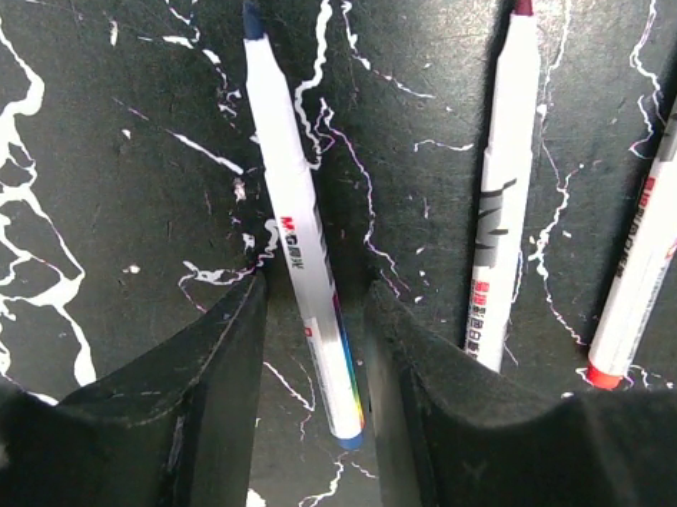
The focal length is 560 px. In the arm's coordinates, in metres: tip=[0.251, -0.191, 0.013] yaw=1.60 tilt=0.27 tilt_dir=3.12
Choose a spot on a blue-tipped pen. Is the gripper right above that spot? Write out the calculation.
Blue-tipped pen: at (254, 32)
Spot straight below the gripper: (312, 285)
Gap right in the image: about -0.011 m
Gap up in the image: about 0.067 m
Image right, in the arm's axes = (cos(yaw), sin(yaw)) = (cos(1.60), sin(1.60)) = (-0.029, 1.000)
Image up, in the arm's axes = (-sin(yaw), cos(yaw)) = (-1.000, -0.029)
Move = gap right * image right + gap up * image up = -0.011 * (-0.029, 1.000) + 0.067 * (-1.000, -0.029) = (-0.067, -0.013) m
Target = tip + move = (0.251, -0.191) + (-0.067, -0.013) = (0.184, -0.204) m
Distance to move = sqrt((-0.067)^2 + (-0.013)^2) = 0.068 m
Lined up (within 0.02 m)? 0.068 >= 0.02, so no
